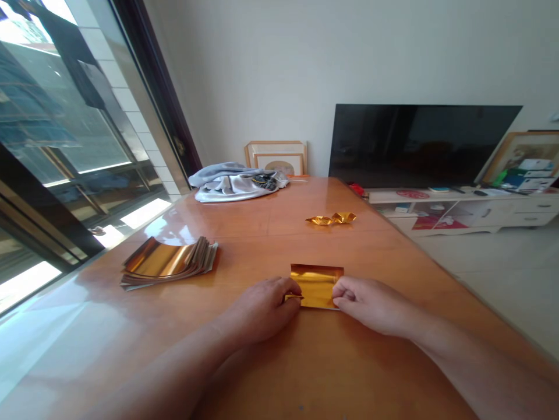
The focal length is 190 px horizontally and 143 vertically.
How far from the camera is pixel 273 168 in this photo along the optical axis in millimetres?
1535

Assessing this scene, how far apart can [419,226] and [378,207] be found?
582 mm

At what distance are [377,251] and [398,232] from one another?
0.465 ft

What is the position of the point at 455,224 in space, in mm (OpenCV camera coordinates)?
(1641, 182, 1541)

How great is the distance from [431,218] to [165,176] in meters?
2.490

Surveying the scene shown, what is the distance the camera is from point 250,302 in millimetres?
250

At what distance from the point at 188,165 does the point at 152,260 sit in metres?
1.153

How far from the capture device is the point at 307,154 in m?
1.484

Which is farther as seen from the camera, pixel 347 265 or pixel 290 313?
pixel 347 265

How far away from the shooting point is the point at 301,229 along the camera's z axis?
0.567 metres

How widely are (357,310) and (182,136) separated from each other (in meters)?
1.453

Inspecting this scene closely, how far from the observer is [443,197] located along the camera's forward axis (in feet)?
4.405

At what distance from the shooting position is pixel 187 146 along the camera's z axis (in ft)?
4.266

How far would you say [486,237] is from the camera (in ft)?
5.409

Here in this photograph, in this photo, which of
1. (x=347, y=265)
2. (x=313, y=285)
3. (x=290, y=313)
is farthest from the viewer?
(x=347, y=265)

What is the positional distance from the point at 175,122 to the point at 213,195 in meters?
0.748

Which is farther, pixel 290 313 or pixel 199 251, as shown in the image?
pixel 199 251

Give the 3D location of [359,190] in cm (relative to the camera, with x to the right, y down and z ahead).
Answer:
(61.6, -19.3, 136.2)

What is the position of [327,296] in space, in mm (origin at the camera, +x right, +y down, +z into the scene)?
(91, 213, 329)

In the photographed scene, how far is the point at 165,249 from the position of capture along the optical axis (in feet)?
1.447

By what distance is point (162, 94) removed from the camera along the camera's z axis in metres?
1.114

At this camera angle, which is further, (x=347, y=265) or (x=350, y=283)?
(x=347, y=265)

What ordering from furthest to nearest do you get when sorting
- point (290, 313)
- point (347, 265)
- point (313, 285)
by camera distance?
point (347, 265), point (313, 285), point (290, 313)
